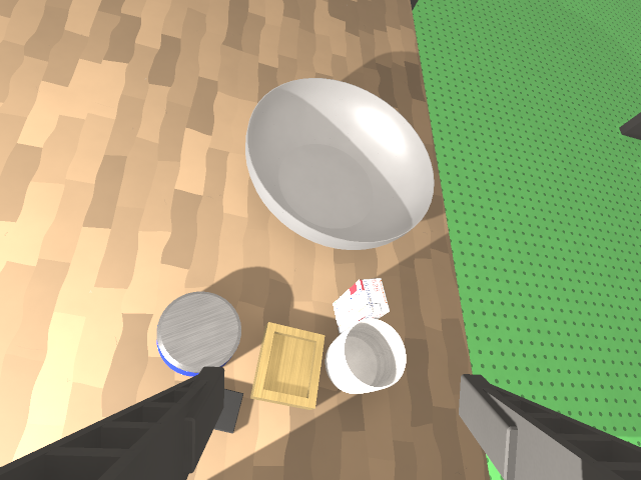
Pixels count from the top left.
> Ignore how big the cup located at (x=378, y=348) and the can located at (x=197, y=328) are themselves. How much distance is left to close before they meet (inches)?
Approx. 4.1 in
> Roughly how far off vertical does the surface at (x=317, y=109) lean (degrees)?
Approx. 41°
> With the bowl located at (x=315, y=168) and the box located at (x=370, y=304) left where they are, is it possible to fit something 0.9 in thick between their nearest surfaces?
Yep
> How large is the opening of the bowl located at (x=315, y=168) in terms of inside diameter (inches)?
Approx. 10.1 in
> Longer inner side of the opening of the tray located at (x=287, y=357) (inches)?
Approx. 2.5 in
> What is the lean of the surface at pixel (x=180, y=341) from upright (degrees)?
Approx. 90°
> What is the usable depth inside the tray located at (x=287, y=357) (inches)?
Approx. 0.3 in
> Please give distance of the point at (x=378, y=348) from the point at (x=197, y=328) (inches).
Approx. 8.5 in
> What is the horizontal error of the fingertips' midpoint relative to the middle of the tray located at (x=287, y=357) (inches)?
Approx. 4.1 in
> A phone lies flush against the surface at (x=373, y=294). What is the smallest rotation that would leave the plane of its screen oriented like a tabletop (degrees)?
Approx. 0°
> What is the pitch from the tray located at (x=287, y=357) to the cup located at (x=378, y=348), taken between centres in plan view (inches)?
Approx. 3.2 in
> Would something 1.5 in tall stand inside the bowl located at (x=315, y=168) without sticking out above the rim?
Yep
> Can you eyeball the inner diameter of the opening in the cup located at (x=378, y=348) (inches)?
Approx. 2.8 in
